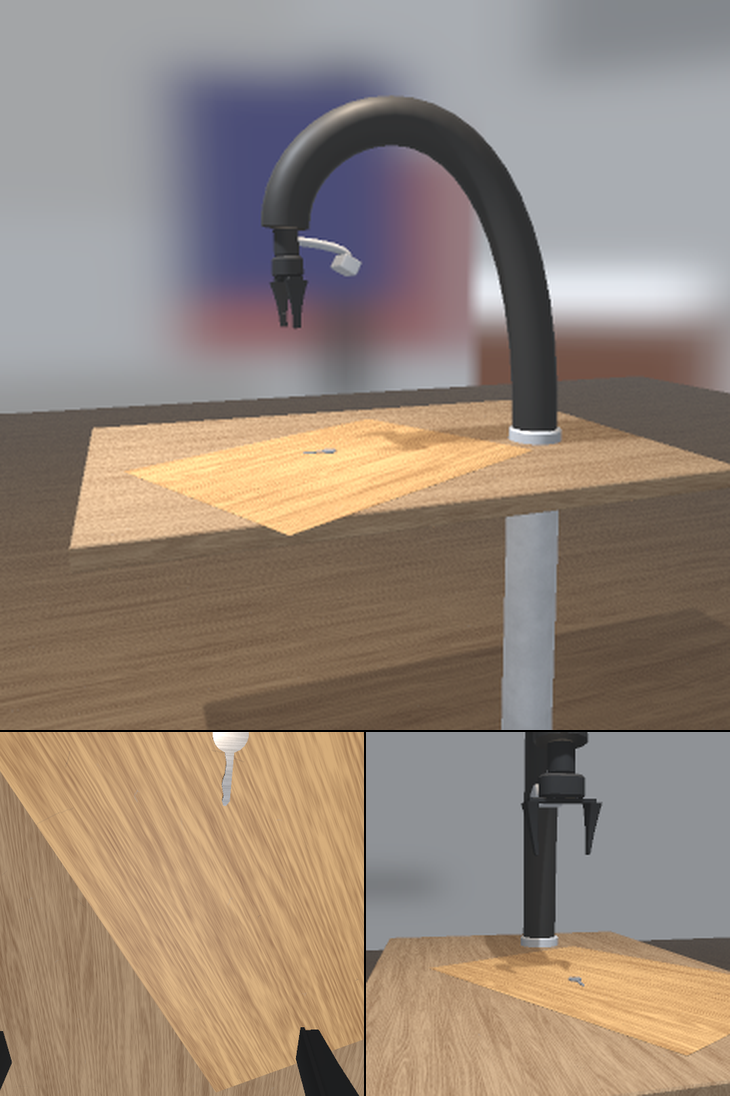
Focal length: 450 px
- How far from the key at pixel column 230, row 745 is the point at column 76, row 756?
- 9.4 cm
- Could you estimate how much farther the point at column 16, row 1053 is from the camera than the key at pixel column 230, row 745?
- 12.4 cm
- What's the range from the camera to the point at column 30, row 849?
- 30.4 cm
- From the camera, how far is the point at column 76, row 756?
- 27.4 cm
- How far is the point at column 250, row 1077 away from the point at column 112, row 1076?
- 12.6 cm
- Quick one: depth of the point at column 112, row 1076?
- 41.0 cm
- Camera distance of the point at column 339, row 994?
- 36.9 cm
